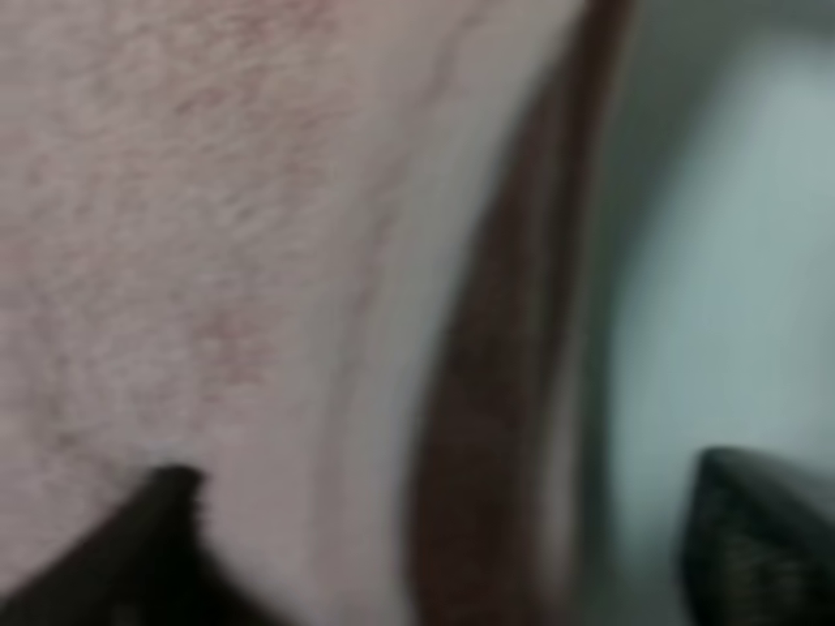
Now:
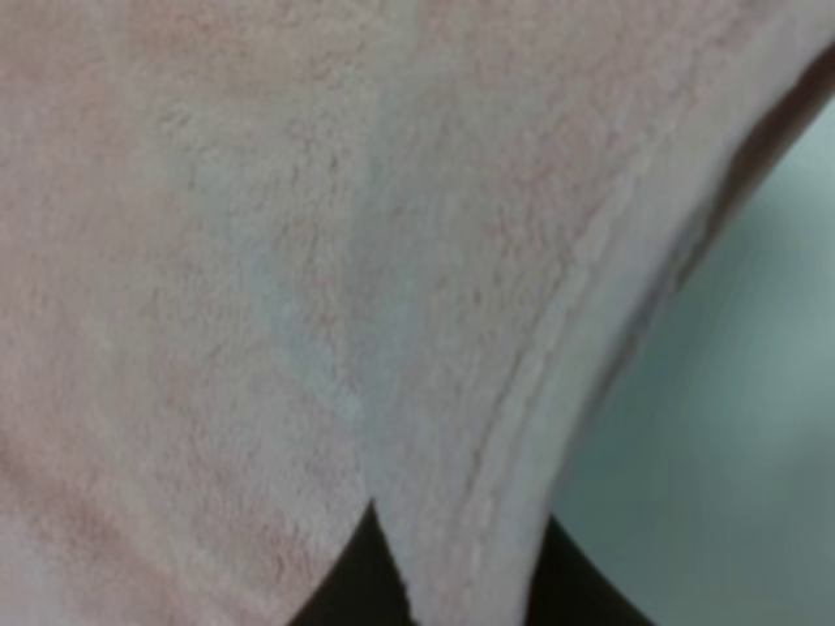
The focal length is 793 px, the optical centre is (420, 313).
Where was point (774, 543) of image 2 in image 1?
out of view
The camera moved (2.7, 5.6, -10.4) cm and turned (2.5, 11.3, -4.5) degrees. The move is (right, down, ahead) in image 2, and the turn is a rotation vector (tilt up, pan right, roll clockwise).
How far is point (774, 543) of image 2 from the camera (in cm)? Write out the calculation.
Match in image 1: out of view, so can't triangulate
Estimated depth ≈ 25.4 cm
